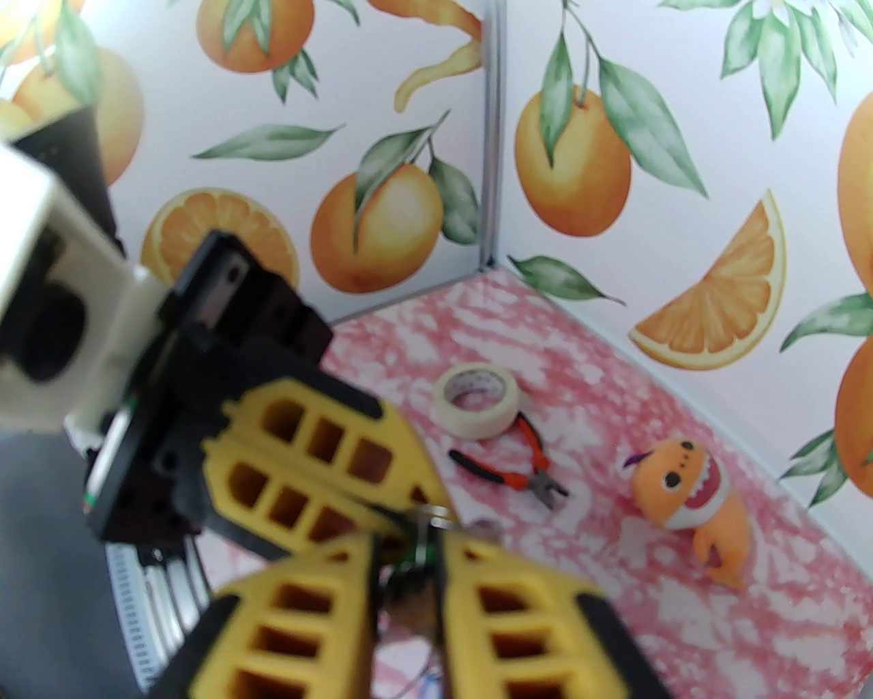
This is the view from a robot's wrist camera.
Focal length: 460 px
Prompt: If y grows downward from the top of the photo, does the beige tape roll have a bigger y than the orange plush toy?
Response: No

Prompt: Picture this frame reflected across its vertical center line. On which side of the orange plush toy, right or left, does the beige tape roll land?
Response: Right

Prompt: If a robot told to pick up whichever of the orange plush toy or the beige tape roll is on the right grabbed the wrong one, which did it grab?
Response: The beige tape roll

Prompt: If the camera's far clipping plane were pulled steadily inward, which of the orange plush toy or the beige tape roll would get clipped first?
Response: The beige tape roll

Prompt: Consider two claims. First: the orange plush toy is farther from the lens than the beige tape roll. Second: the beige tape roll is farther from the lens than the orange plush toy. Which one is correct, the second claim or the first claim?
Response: The second claim

